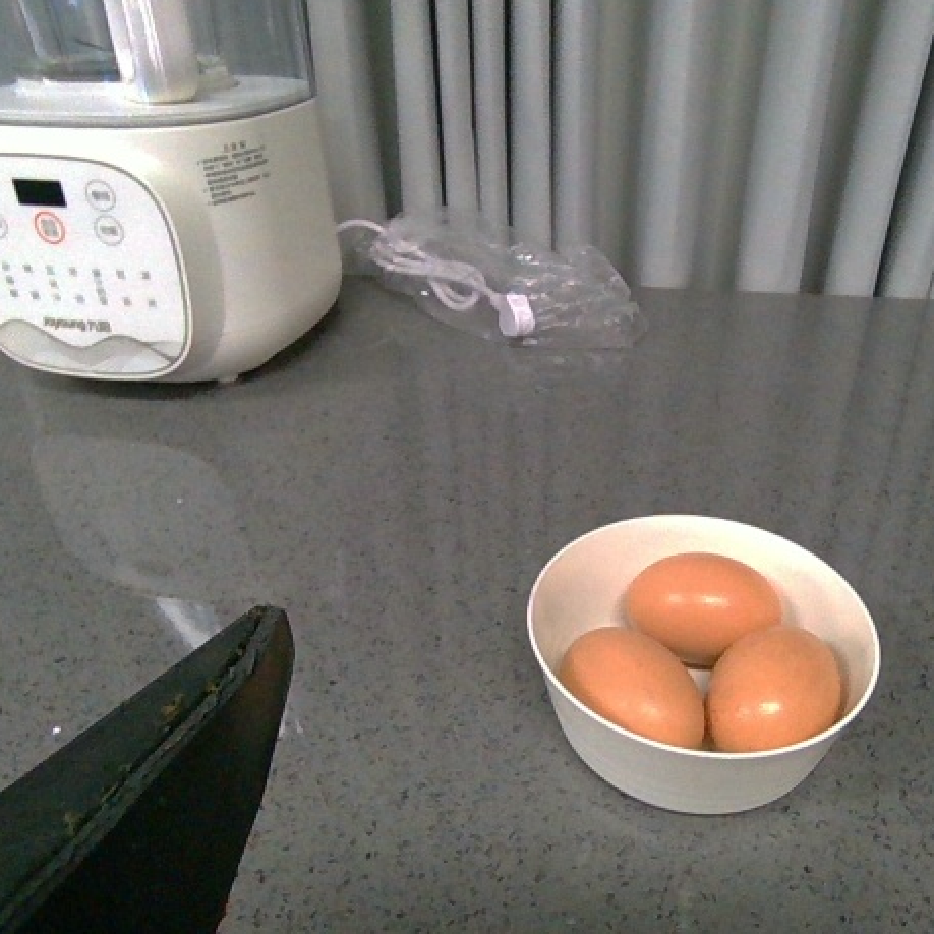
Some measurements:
To center the gripper's aim on the egg at 617,670, which vertical direction in the camera picture? -> down
Robot self-check: advance 0.08 metres in gripper direction; still short of the white bowl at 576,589? (Y/N) -> Y
How far into the scene is the egg at 617,670, counting from the camera, in metres? -> 0.264
Do we move right or left to line up with the egg at 617,670? -> right
